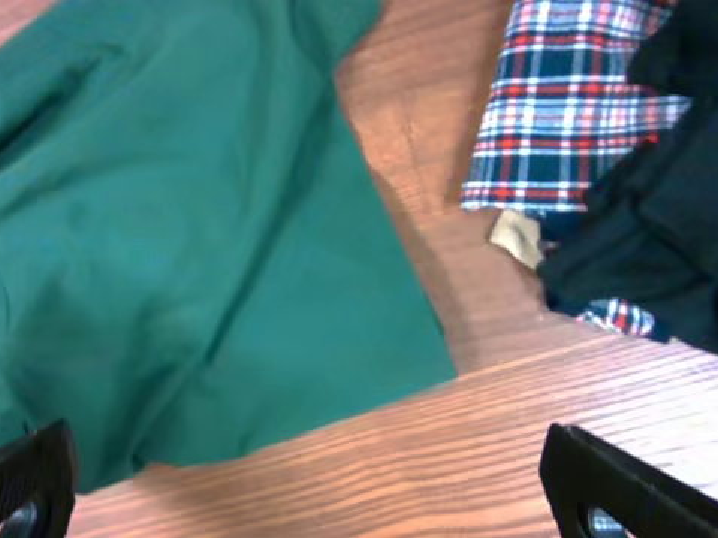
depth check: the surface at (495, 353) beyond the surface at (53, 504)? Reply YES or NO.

YES

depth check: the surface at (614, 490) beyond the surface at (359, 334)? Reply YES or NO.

NO

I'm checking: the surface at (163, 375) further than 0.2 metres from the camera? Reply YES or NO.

YES

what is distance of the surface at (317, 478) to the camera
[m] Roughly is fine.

0.40 metres

